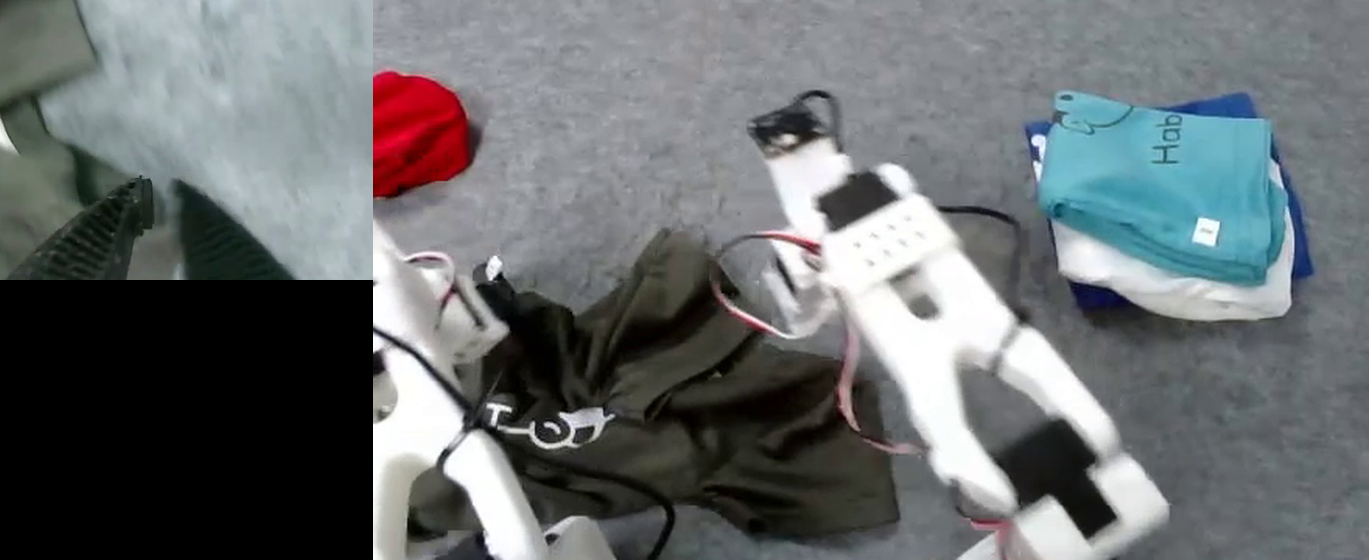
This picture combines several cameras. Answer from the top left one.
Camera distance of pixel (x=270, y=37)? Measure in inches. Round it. That's 6 inches.
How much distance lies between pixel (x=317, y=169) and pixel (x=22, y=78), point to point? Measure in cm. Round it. It comes to 14 centimetres.
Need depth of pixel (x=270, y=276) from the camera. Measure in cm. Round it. Around 9 centimetres.
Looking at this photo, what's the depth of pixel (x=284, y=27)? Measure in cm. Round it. 15 centimetres, roughly.
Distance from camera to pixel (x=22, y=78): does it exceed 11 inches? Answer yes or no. No.
